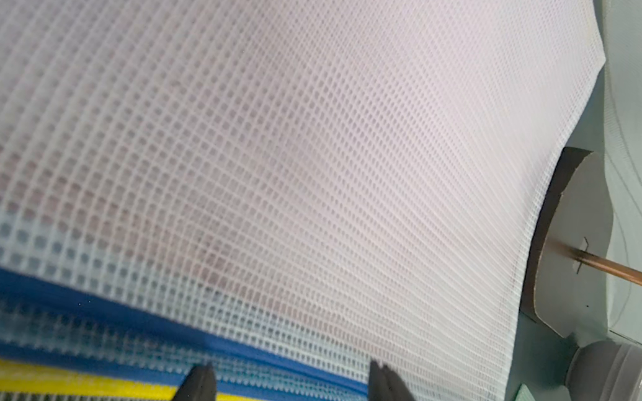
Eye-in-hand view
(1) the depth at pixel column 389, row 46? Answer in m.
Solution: 0.123 metres
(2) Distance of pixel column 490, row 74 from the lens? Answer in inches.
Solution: 6.8 inches
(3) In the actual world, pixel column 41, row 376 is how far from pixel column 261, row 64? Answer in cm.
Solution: 7.8 centimetres
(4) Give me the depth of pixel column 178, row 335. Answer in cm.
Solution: 10.8 centimetres
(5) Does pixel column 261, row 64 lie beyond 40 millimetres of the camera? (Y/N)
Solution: Y
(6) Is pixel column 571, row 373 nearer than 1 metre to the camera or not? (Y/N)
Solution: Y
